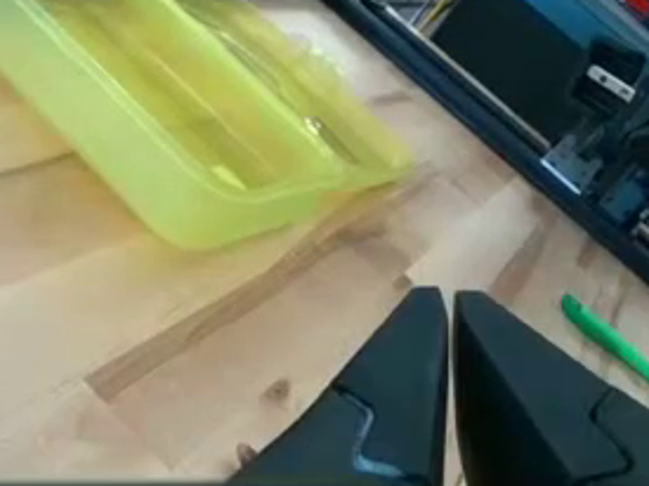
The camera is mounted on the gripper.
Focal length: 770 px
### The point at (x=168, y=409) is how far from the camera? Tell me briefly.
It's 246 mm away.

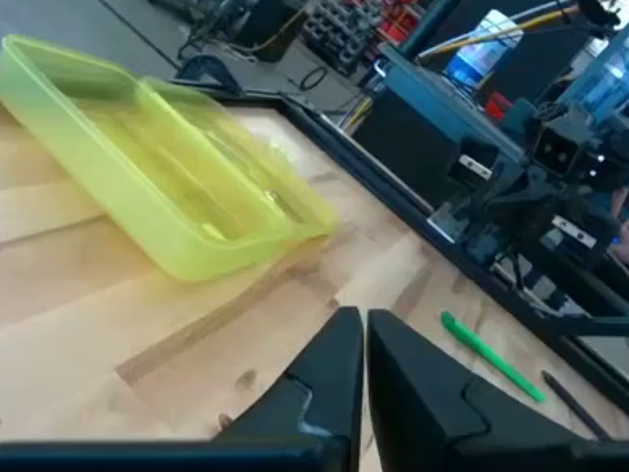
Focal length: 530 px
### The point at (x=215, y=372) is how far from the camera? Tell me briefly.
It's 263 mm away.

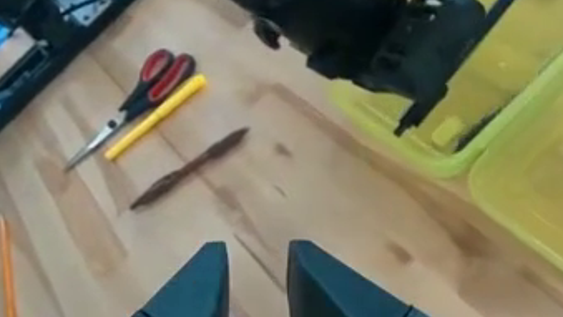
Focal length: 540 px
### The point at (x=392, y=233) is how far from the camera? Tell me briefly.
It's 412 mm away.

